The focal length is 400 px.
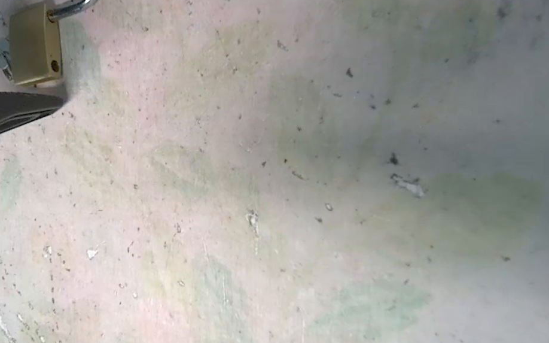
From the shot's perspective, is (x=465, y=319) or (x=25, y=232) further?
(x=25, y=232)

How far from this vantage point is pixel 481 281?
0.159m

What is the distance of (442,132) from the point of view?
157mm

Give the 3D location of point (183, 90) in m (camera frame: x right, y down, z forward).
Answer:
(-0.041, -0.034, 0.177)

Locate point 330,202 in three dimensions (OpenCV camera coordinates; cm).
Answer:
(2.0, 1.1, 16.7)

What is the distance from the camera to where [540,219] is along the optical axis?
0.153m

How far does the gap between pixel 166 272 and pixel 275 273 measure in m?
0.053

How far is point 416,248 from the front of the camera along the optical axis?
0.162m

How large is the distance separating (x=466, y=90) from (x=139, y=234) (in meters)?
0.144

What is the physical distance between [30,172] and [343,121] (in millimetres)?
167

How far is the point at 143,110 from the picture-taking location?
183mm

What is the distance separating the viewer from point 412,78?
15.7 cm

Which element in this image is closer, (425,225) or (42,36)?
(425,225)

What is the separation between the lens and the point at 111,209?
19.2cm

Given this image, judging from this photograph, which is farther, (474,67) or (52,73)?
(52,73)

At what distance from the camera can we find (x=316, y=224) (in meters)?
0.170

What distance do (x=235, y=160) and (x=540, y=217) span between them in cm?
10.4

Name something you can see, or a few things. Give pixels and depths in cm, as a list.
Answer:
- key [2,58]: 19.7 cm
